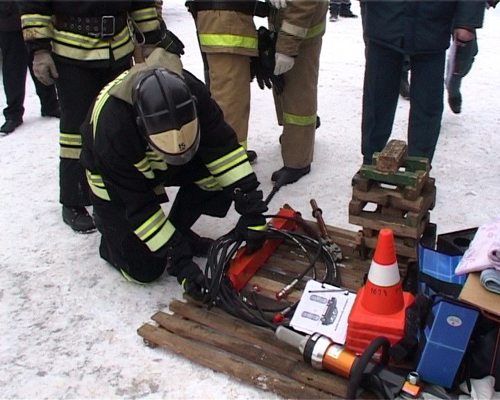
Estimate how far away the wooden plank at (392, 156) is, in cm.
280.5
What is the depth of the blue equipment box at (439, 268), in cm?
240.2
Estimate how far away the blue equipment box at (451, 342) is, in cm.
212.3
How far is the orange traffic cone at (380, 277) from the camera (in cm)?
232.0
